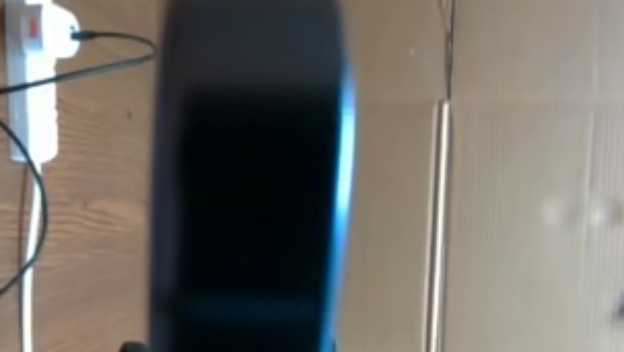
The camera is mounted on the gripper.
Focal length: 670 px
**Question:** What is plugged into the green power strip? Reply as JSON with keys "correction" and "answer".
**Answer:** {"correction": "the power strip is white, not green", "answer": "a white plug with a black cable"}

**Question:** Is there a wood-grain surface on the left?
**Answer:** Yes, a brown wood-grain surface is on the left.

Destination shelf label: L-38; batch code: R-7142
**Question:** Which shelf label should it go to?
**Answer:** L-38

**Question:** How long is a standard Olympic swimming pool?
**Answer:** 50 metres

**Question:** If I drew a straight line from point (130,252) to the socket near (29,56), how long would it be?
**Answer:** roughly 414 mm

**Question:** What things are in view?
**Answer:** Power strip, plug, cables, dark blurry object, cardboard

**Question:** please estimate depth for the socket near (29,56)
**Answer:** Approximately 613 mm.

